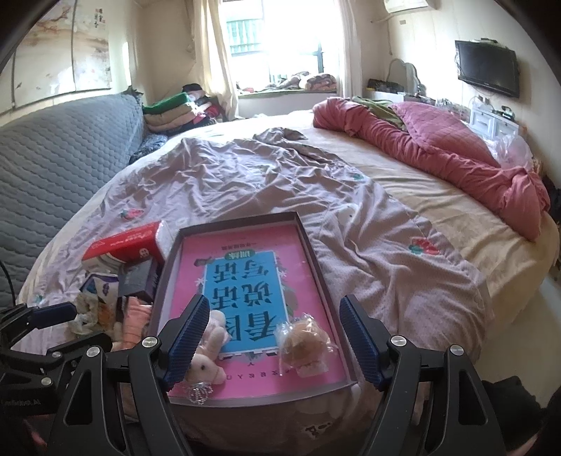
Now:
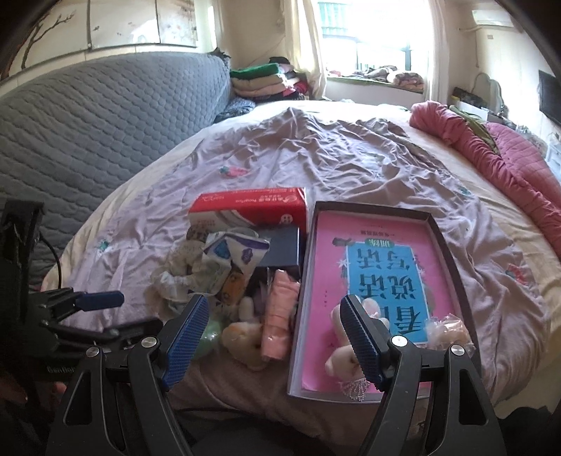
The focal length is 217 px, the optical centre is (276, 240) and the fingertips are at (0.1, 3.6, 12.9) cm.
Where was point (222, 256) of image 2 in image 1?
[93, 292]
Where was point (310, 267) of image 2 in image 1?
[170, 289]
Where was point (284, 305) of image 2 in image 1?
[135, 324]
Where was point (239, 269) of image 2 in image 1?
[102, 300]
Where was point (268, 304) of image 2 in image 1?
[124, 325]
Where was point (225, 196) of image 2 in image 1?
[105, 242]
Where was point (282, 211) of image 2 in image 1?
[140, 246]
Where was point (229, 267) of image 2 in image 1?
[97, 300]
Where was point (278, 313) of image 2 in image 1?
[131, 331]
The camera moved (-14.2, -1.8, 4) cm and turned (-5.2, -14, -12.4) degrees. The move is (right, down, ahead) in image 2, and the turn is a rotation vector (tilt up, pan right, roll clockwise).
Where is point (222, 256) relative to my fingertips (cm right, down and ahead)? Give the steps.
Match in image 1: (93, 292)
Lens distortion: too large to triangulate
Depth ≈ 22.8 cm
Right of the camera ≈ -5.9 cm
Down from the camera ≈ 1.8 cm
From the fingertips = (right, down, depth) − fingertips = (-5.9, 1.8, 22.8) − (0.1, 3.6, 12.9) = (-6.0, -1.8, 9.9) cm
If I closed now, would that point be between the fingertips? no
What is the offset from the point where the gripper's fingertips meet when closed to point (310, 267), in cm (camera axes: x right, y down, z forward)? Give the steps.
Match in image 1: (170, 289)
Lens distortion: too large to triangulate
Depth ≈ 29.9 cm
Right of the camera = (x − centre x) × depth / focal length = (310 − 276) × 29.9 / 217 = 4.7 cm
Down from the camera = (y − centre y) × depth / focal length = (267 − 240) × 29.9 / 217 = 3.7 cm
From the fingertips = (right, down, depth) − fingertips = (4.7, 3.7, 29.9) − (0.1, 3.6, 12.9) = (4.6, 0.1, 17.0) cm
If I closed now, would that point be between the fingertips? no
